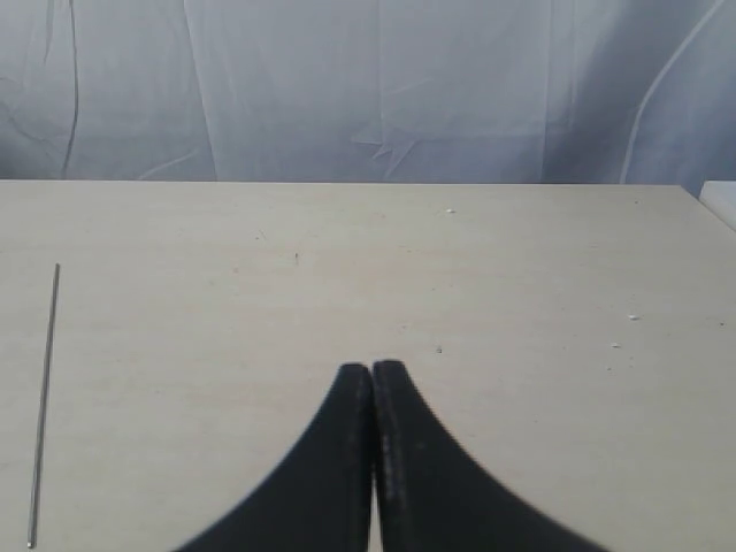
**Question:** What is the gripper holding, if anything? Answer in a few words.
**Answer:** Nothing

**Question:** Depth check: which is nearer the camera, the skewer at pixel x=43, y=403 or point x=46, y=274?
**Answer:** Comparing the skewer at pixel x=43, y=403 with point x=46, y=274, the nearer to the camera is the skewer at pixel x=43, y=403.

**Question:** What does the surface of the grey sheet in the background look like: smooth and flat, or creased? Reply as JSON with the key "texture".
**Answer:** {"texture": "creased"}

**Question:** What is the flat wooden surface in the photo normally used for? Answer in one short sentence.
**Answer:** It is normally used as a work surface for putting things on.

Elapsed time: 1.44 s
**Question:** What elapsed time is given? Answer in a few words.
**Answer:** 1.44 s

